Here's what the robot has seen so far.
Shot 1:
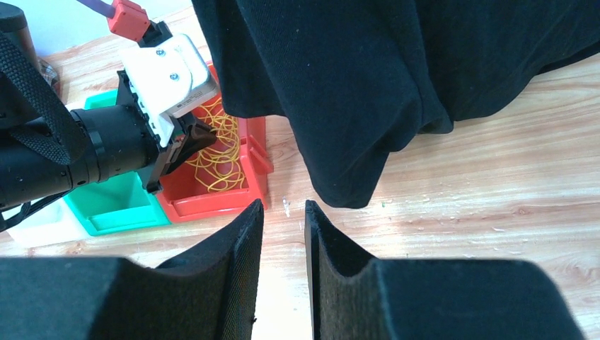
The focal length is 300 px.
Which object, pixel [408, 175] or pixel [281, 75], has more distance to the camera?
pixel [408, 175]
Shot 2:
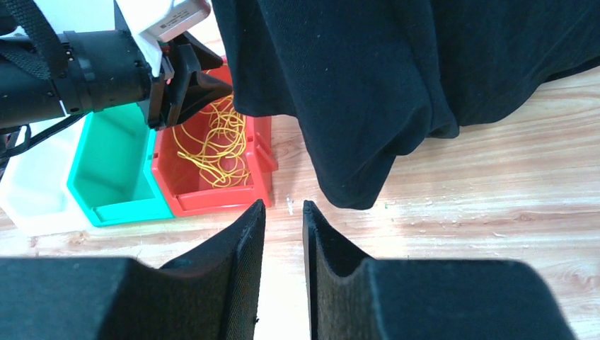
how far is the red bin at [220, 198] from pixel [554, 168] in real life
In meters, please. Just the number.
0.336
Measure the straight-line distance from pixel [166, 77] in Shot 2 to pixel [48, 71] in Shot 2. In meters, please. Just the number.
0.072
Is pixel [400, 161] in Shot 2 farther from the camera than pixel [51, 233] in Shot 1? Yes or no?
No.
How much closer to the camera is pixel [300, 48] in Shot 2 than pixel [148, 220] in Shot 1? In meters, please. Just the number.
0.243
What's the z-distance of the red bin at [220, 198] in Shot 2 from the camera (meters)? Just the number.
0.336
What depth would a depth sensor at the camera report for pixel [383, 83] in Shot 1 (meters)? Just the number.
0.143
